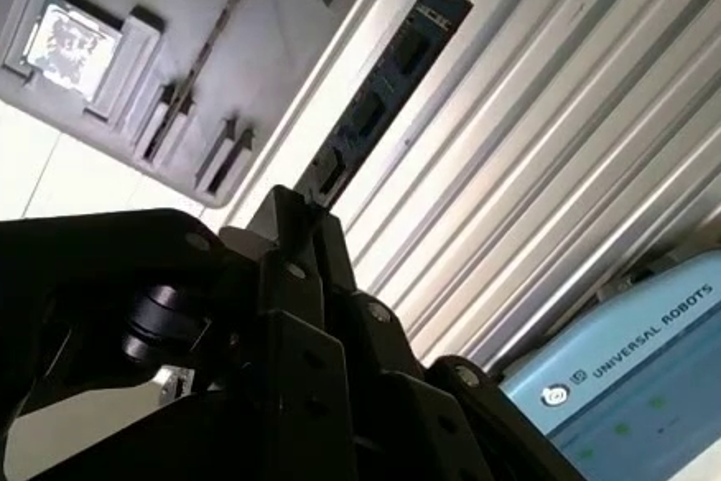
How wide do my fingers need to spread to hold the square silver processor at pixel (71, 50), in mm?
It's about 38 mm across.
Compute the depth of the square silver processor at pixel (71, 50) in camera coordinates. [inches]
Close to 12 in.
